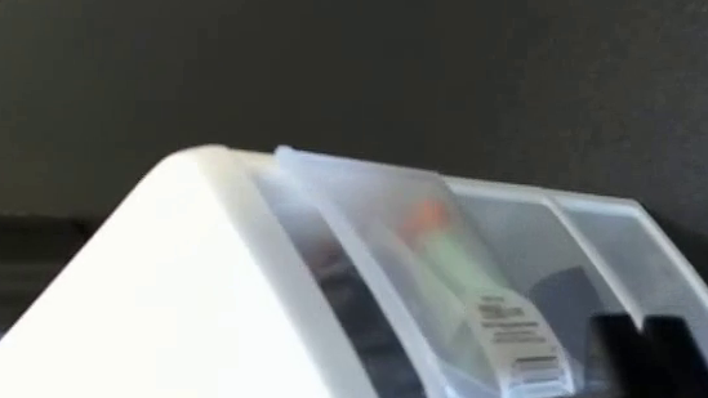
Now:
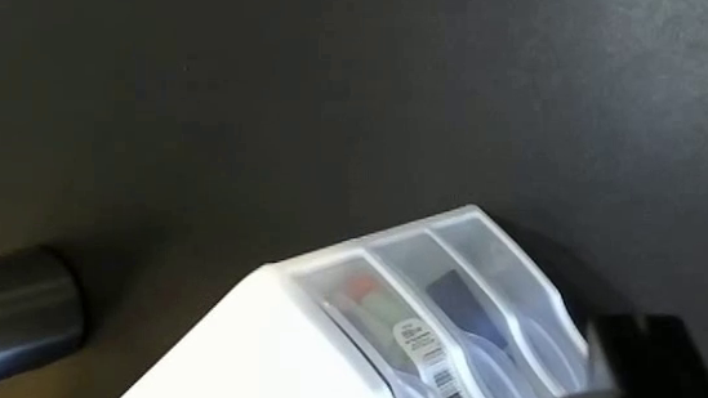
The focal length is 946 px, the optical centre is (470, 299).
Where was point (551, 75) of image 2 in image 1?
out of view
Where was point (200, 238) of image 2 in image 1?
hidden
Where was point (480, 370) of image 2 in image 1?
out of view
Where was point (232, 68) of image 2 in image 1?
out of view
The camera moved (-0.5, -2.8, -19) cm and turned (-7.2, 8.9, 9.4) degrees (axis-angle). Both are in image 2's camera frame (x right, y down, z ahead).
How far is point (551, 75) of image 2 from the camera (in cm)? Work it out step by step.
Match in image 1: out of view, so can't triangulate
Estimated depth ≈ 46.6 cm
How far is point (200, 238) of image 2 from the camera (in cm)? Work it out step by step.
Match in image 1: hidden, so can't triangulate
Estimated depth ≈ 59.4 cm
